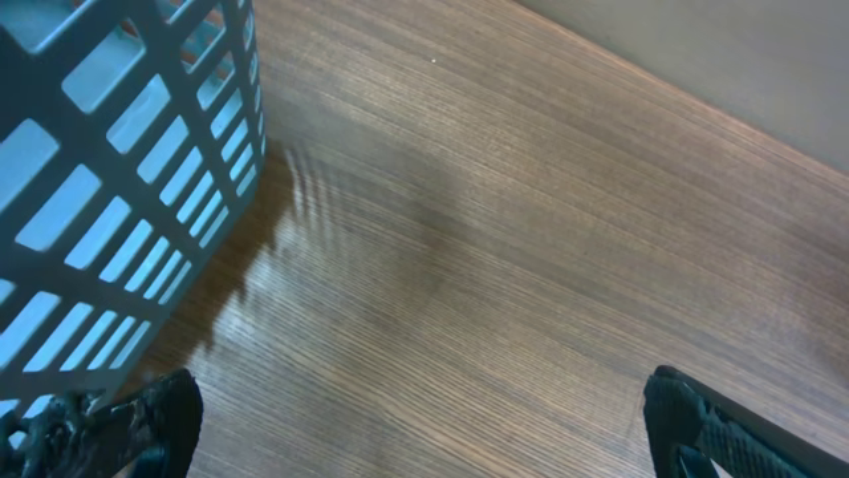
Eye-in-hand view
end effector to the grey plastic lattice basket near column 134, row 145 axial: 2.9 in
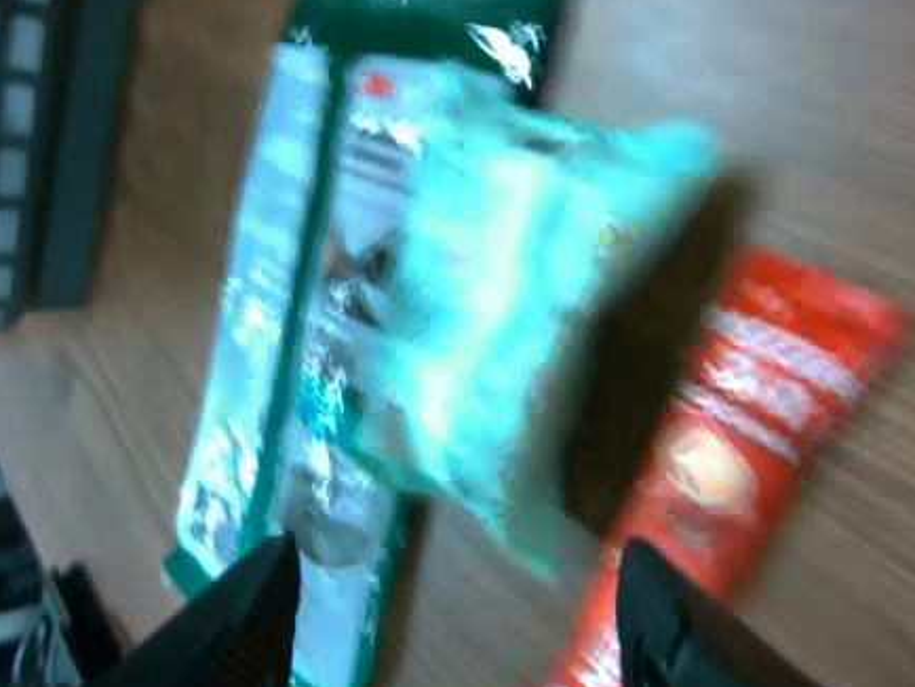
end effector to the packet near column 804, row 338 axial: 2.3 in
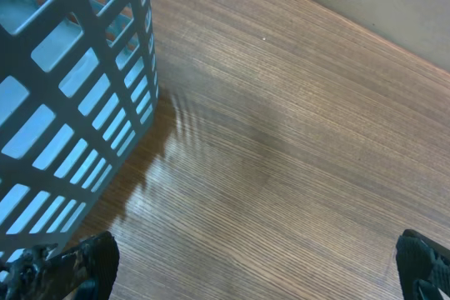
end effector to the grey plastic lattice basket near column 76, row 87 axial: 2.9 in
